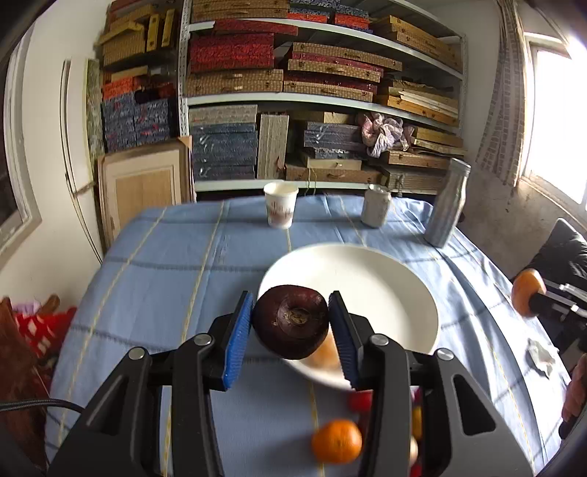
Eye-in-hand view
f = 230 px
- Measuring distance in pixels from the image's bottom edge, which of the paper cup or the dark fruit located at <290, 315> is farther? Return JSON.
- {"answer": "the paper cup"}
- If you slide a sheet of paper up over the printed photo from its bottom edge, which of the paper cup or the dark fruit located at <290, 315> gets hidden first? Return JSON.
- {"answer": "the dark fruit"}
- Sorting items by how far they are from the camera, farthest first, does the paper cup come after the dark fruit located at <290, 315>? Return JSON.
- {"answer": "no"}
